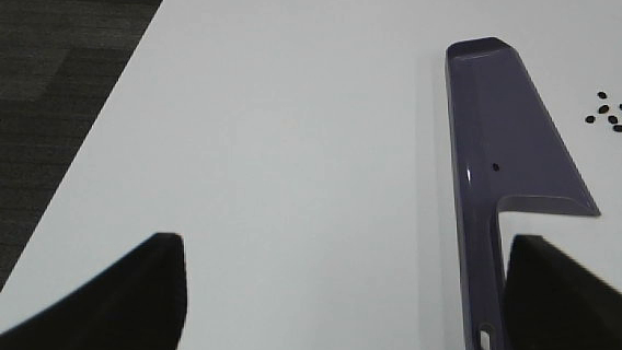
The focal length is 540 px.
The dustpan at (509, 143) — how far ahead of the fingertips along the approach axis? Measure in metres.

About 0.345m.

